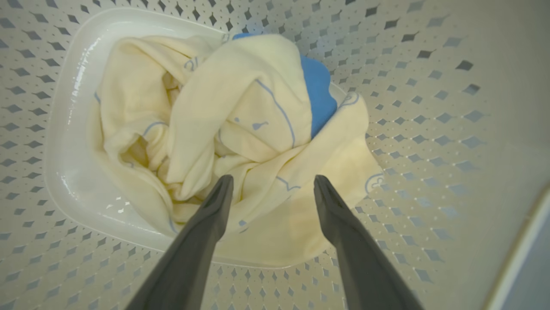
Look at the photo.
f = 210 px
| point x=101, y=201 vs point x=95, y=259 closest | Point x=95, y=259 |
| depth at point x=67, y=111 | 6 in |
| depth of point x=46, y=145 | 6 in |
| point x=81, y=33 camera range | 6 in |
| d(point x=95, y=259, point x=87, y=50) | 6 in |
